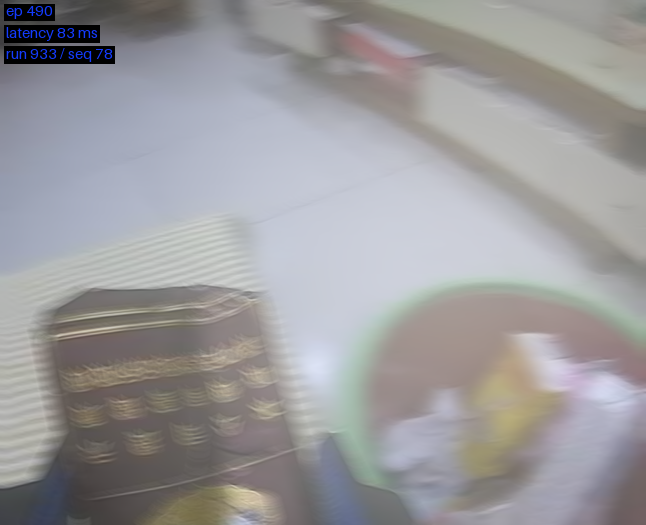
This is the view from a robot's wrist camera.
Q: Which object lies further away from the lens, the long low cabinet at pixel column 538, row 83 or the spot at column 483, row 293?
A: The long low cabinet at pixel column 538, row 83.
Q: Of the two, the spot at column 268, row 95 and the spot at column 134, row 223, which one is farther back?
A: Looks like the spot at column 268, row 95.
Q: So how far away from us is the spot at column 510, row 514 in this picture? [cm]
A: 31.4 cm, roughly.
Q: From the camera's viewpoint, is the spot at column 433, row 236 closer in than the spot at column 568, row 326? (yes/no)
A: No.
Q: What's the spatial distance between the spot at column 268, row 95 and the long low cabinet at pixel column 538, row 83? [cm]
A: 111.6 cm or so.
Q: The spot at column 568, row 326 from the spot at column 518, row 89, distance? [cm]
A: Roughly 97.7 cm.
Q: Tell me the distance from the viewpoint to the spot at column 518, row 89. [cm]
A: It's roughly 118.4 cm from the lens.
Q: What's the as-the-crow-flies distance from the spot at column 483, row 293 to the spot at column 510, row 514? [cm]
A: Roughly 15.9 cm in a straight line.
